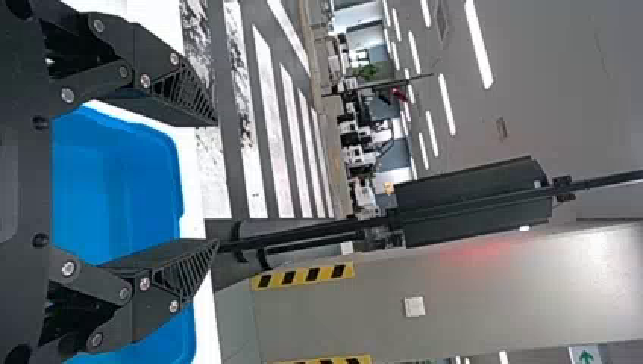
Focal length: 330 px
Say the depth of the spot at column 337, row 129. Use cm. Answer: 771.6 centimetres, roughly.
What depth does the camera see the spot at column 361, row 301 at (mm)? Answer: 2328 millimetres, roughly.
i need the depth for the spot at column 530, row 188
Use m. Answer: Around 1.562 metres.
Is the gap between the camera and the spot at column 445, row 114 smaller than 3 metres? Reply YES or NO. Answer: NO
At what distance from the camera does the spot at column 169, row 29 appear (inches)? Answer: It's roughly 27.3 inches from the lens.
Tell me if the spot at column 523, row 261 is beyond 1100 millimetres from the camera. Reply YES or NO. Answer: YES
